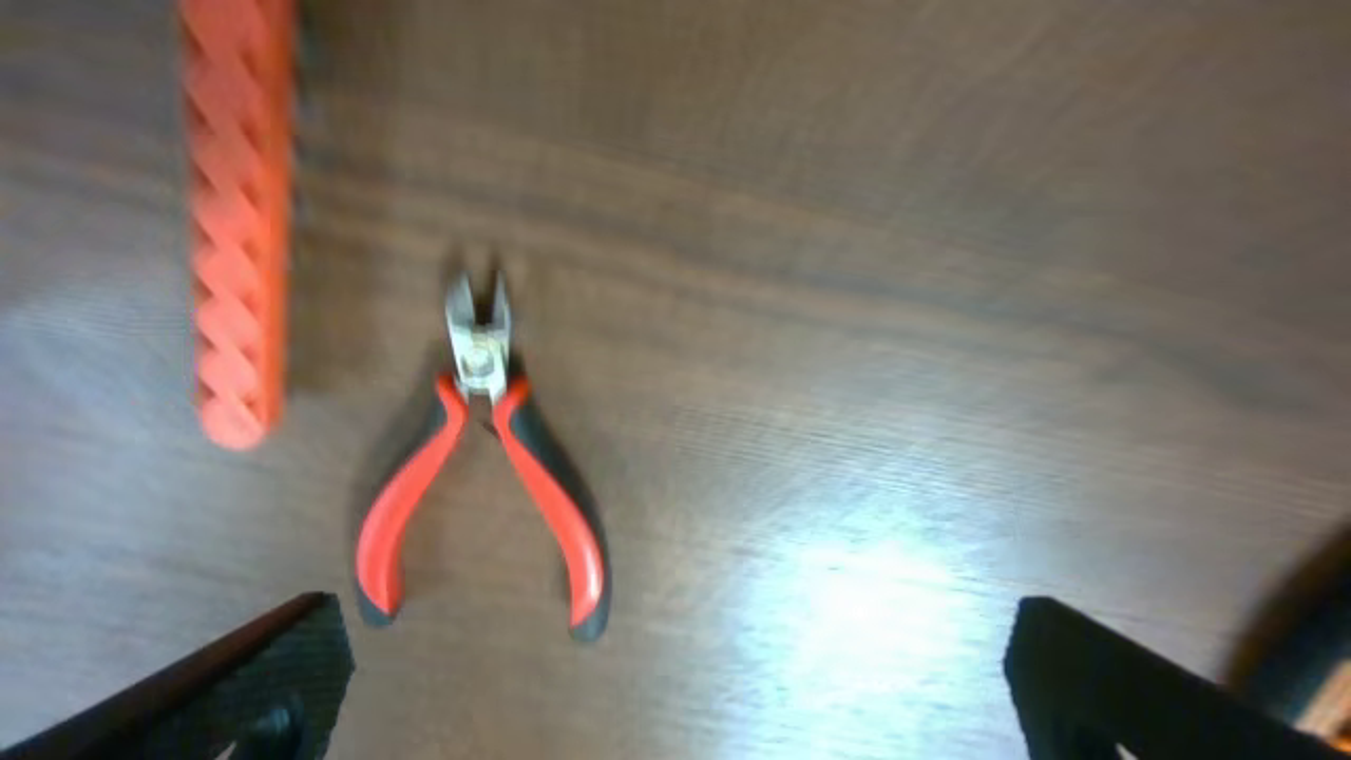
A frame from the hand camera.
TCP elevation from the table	0.10 meters
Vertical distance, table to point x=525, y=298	0.00 meters
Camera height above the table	0.18 meters
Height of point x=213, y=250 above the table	0.02 meters
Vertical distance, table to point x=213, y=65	0.02 meters
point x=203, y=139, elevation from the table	0.02 meters
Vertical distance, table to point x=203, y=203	0.02 meters
